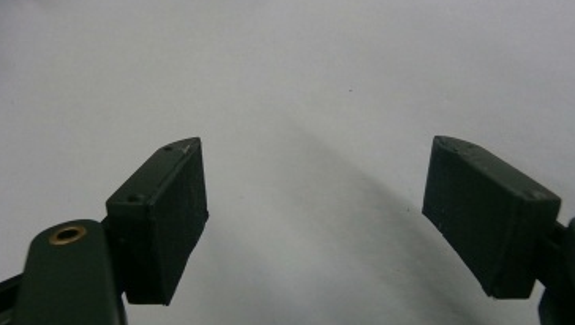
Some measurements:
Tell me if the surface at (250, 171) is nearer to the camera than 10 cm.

No.

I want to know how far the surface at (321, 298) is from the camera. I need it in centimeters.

12.1 cm.

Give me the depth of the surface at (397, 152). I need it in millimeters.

136 mm.

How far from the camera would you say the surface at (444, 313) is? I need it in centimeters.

10.9 cm.

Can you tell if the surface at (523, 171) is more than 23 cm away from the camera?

No.

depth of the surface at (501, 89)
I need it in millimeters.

135 mm.

